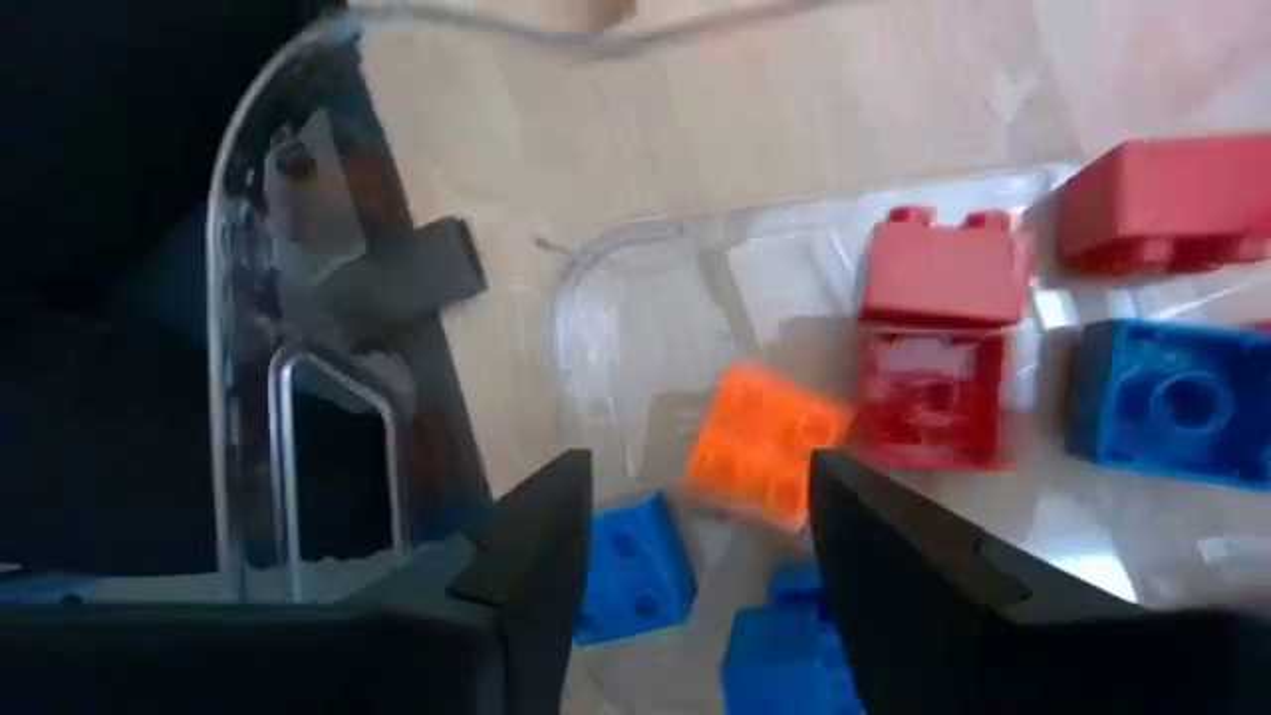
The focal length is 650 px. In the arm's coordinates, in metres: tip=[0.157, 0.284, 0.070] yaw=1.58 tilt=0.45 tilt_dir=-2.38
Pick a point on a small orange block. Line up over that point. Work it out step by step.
Small orange block: pixel (775, 424)
Spot straight below the gripper: (748, 428)
Offset right in the image ≈ 0.006 m
Offset up in the image ≈ 0.002 m
Image right, in the arm's axes = (cos(yaw), sin(yaw)) = (cos(1.58), sin(1.58)) = (-0.009, 1.000)
Image up, in the arm's axes = (-sin(yaw), cos(yaw)) = (-1.000, -0.009)
Move = offset right * image right + offset up * image up = 0.006 * (-0.009, 1.000) + 0.002 * (-1.000, -0.009) = (-0.002, 0.006) m
Target = tip + move = (0.157, 0.284) + (-0.002, 0.006) = (0.155, 0.290) m
Distance to move = sqrt((-0.002)^2 + 0.006^2) = 0.006 m
Lined up already (within 0.02 m)? 0.006 < 0.02, so yes
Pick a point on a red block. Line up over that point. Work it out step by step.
Red block: pixel (950, 271)
Spot straight below the gripper: (748, 428)
Offset right in the image ≈ 0.043 m
Offset up in the image ≈ 0.037 m
Image right, in the arm's axes = (cos(yaw), sin(yaw)) = (cos(1.58), sin(1.58)) = (-0.009, 1.000)
Image up, in the arm's axes = (-sin(yaw), cos(yaw)) = (-1.000, -0.009)
Move = offset right * image right + offset up * image up = 0.043 * (-0.009, 1.000) + 0.037 * (-1.000, -0.009) = (-0.037, 0.043) m
Target = tip + move = (0.157, 0.284) + (-0.037, 0.043) = (0.120, 0.327) m
Distance to move = sqrt((-0.037)^2 + 0.043^2) = 0.057 m
Lined up already (within 0.02 m)? 0.057 >= 0.02, so no
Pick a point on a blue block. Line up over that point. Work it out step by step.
Blue block: pixel (1172, 390)
Spot straight below the gripper: (748, 428)
Offset right in the image ≈ 0.090 m
Offset up in the image ≈ 0.011 m
Image right, in the arm's axes = (cos(yaw), sin(yaw)) = (cos(1.58), sin(1.58)) = (-0.009, 1.000)
Image up, in the arm's axes = (-sin(yaw), cos(yaw)) = (-1.000, -0.009)
Move = offset right * image right + offset up * image up = 0.090 * (-0.009, 1.000) + 0.011 * (-1.000, -0.009) = (-0.012, 0.090) m
Target = tip + move = (0.157, 0.284) + (-0.012, 0.090) = (0.145, 0.374) m
Distance to move = sqrt((-0.012)^2 + 0.090^2) = 0.091 m
Lined up already (within 0.02 m)? 0.091 >= 0.02, so no
